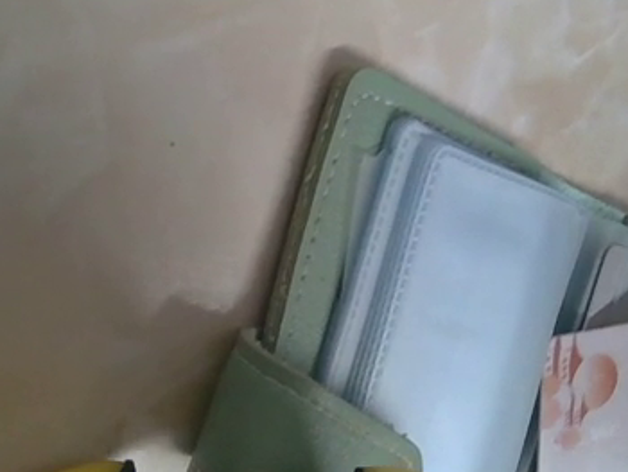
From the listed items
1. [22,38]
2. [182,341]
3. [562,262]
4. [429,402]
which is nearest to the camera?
[22,38]

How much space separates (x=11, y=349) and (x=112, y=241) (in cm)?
1.7

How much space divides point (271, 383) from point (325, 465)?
1.5 cm

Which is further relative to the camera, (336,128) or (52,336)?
(336,128)

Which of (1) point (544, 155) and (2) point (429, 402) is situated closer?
(2) point (429, 402)

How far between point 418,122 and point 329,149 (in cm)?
1.7

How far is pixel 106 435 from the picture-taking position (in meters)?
0.091

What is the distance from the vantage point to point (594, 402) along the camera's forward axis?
6.37 inches

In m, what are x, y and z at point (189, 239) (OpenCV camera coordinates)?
(-0.017, 0.000, 0.094)

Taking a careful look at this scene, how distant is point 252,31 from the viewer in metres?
0.094

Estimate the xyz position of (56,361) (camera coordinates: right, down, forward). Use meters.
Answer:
(-0.032, 0.015, 0.084)

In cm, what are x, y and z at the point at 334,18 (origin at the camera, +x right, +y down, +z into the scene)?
(0.3, -3.2, 10.4)

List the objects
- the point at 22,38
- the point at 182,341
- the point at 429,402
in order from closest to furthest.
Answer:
the point at 22,38
the point at 182,341
the point at 429,402

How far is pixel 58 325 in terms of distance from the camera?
83 millimetres

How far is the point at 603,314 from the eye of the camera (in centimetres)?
16.6

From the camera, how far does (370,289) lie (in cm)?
11.3

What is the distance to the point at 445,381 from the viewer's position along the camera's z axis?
0.129 meters

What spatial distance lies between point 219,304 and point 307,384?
0.055 feet

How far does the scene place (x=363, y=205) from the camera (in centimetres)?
11.2

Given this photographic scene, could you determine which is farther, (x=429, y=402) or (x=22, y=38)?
(x=429, y=402)

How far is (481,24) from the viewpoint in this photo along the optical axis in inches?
5.07
